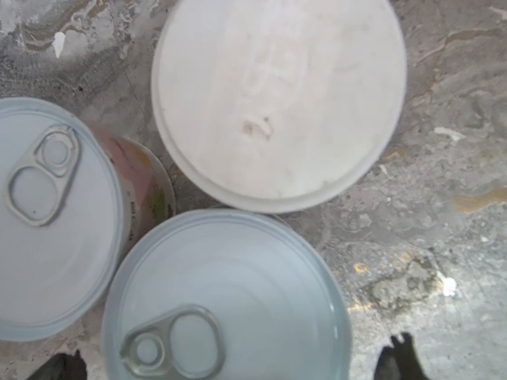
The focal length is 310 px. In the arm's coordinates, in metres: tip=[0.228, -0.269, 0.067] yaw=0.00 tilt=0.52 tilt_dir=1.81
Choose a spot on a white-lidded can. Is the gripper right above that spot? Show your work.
White-lidded can: at (277, 70)
Where the gripper would land: (219, 369)
Offset right in the image ≈ 0.018 m
Offset up in the image ≈ 0.079 m
Image right, in the arm's axes = (cos(yaw), sin(yaw)) = (cos(0.00), sin(0.00)) = (1.000, 0.000)
Image up, in the arm's axes = (-sin(yaw), cos(yaw)) = (0.000, 1.000)
Move = offset right × image right + offset up × image up = 0.018 × (1.000, 0.000) + 0.079 × (0.000, 1.000) = (0.018, 0.079) m
New position = tip + move = (0.228, -0.269) + (0.018, 0.079) = (0.246, -0.190) m
Length of the move = √(0.018² + 0.079²) = 0.081 m
Lined up (within 0.02 m)? 0.081 ≥ 0.02, so no
